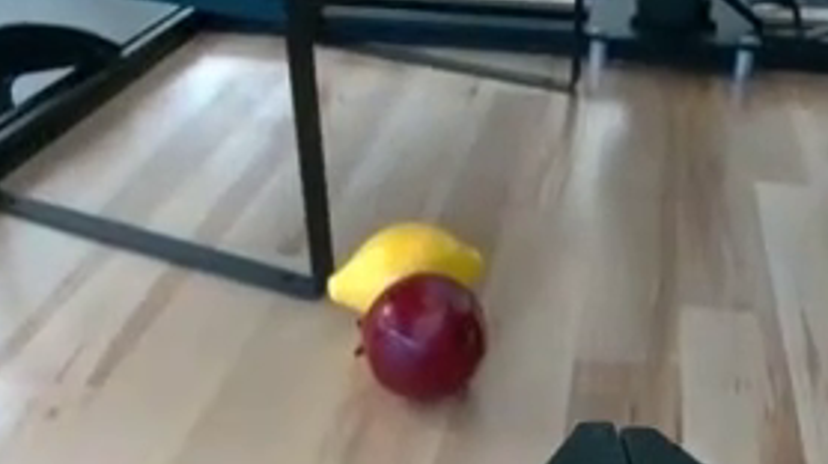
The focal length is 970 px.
**In the real world, how wide is the red fruit at column 424, row 328 in m?**
Around 0.046 m.

**Range to the yellow fruit at column 412, row 248 in m?**
Around 0.403 m.

